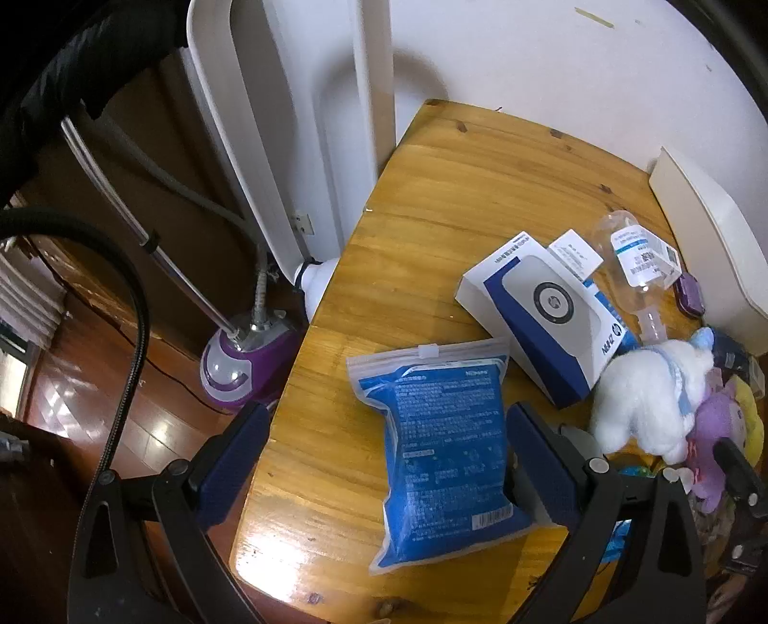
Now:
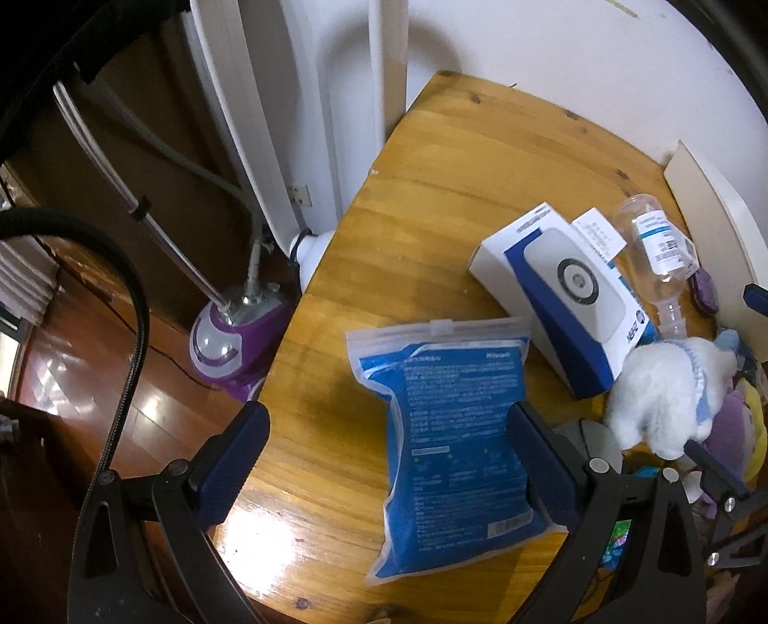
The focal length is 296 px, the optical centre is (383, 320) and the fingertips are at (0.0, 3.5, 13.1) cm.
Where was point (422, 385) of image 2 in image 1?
[411, 400]
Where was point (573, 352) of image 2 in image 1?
[549, 366]
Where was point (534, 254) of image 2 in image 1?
[511, 281]
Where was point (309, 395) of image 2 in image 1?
[317, 412]
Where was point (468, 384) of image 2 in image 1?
[449, 398]
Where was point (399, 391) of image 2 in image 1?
[393, 406]
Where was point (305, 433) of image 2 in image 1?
[315, 445]
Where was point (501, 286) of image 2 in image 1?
[482, 311]
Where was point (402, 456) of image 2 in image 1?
[396, 460]
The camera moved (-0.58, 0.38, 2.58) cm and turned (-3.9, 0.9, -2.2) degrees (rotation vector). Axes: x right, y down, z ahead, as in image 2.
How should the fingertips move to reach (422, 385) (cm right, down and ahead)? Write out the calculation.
Same point in image 1: (411, 400)
Lens distortion: small
With the camera's turn undone = (411, 400) rotated by (3.9, -0.9, 2.2) degrees = (403, 380)
Parallax in x = 403 - 422 = -19 px
Pixels from centre = 403 - 383 = 20 px
Depth = (focal length * move right - pixels from centre * move ahead) / parallax = (296 * (-0.58) - 20 * 2.58) / (-19) = (-171.68 - 51.6) / (-19) = -223.28 / (-19) = 11.8 cm
Right of the camera = (x - centre x) * depth / focal length = (422 - 383) * 11.8 / 296 = 1.6 cm
Down from the camera = (y - centre y) * depth / focal length = (385 - 320) * 11.8 / 296 = 2.6 cm
Offset = (right, down, depth) - fingertips = (1.6, 2.6, 11.8) - (0.0, 3.5, 13.1) = (1.6, -0.9, -1.3) cm
Between the fingers? maybe
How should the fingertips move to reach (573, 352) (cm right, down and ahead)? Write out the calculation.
Same point in image 1: (549, 366)
Lens distortion: too large to triangulate
Depth: about 14.0 cm
Right of the camera: about 10.7 cm
Down from the camera: about 1.7 cm
Offset = (right, down, depth) - fingertips = (10.7, 1.7, 14.0) - (0.0, 3.5, 13.1) = (10.7, -1.8, 0.9) cm
Between the fingers? no
